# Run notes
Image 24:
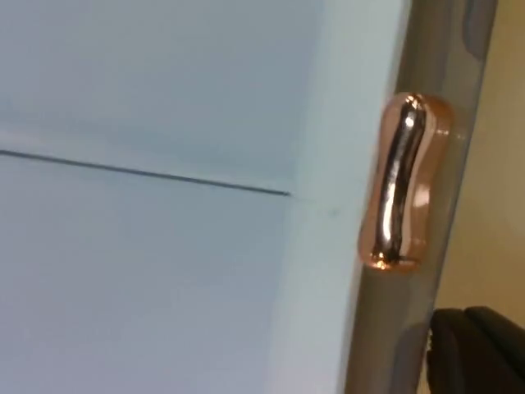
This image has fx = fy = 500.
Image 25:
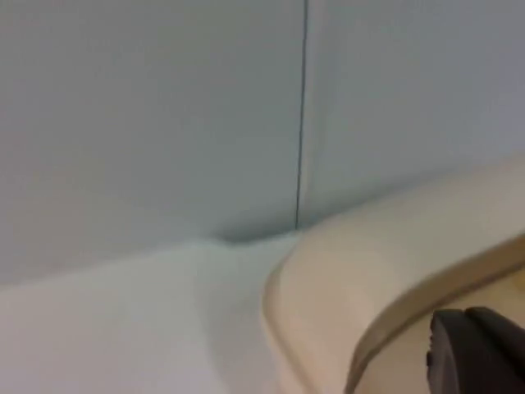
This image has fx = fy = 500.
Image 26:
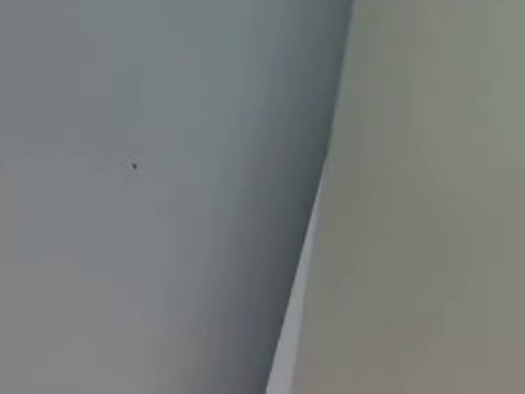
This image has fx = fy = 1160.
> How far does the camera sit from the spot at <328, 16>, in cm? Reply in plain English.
About 54.5cm from the camera.
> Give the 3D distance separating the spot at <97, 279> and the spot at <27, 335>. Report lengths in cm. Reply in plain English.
I'd say 3.6cm.
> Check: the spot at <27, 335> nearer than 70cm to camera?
yes
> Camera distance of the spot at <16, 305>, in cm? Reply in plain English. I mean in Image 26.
Roughly 41.5cm from the viewpoint.
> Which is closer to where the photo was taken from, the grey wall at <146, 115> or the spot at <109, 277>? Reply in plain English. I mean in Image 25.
the grey wall at <146, 115>
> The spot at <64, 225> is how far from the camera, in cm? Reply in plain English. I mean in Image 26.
Somewhere near 42.7cm.
